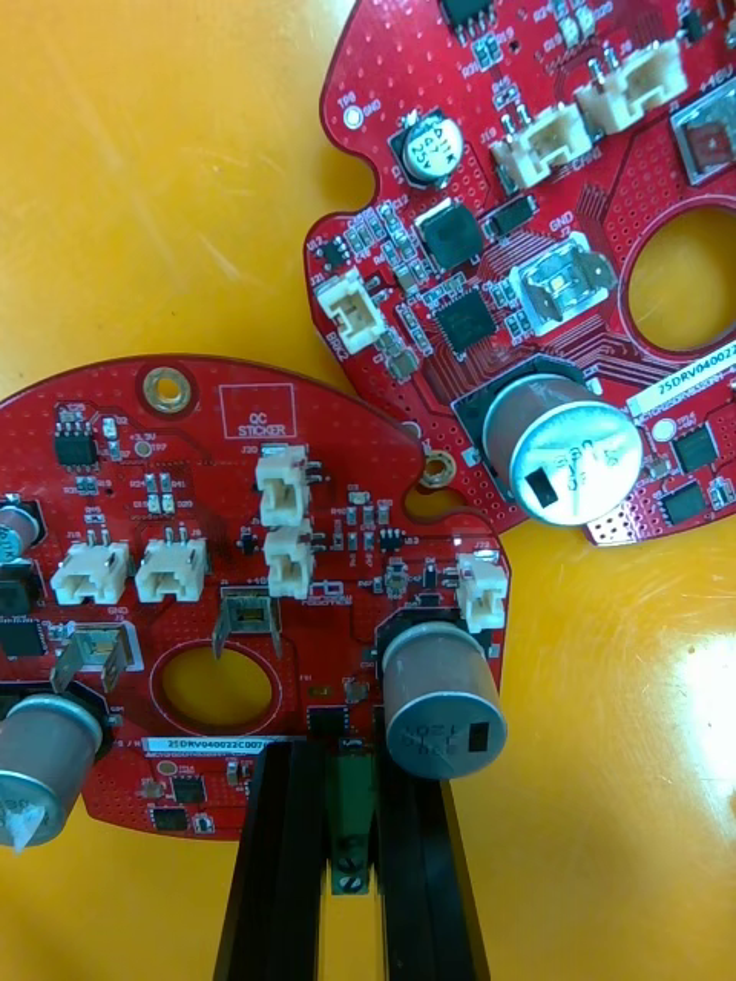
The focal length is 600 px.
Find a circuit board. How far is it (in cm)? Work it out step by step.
Position in the image: (144, 515)
Edges: (49, 380), (358, 751)
Size in pixels = sqrt((358 - 49)^2 + (751 - 380)^2) = 483 px
Real size ≈ 7.3 cm
Distance = focal length * real size / size in pixels = 600 * 7.3 / 483 = 9.1 cm
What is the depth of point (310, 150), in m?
0.081
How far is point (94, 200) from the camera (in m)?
0.083
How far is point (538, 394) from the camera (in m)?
0.073
